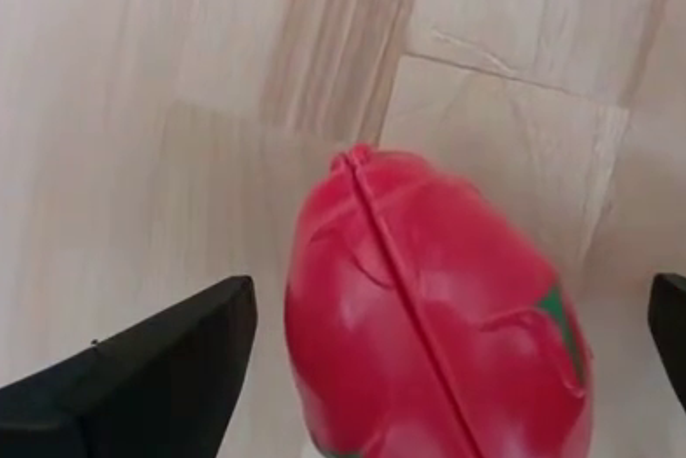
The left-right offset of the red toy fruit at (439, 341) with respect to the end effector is 0.5 centimetres to the left.
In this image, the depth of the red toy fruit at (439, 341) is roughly 7.5 centimetres.
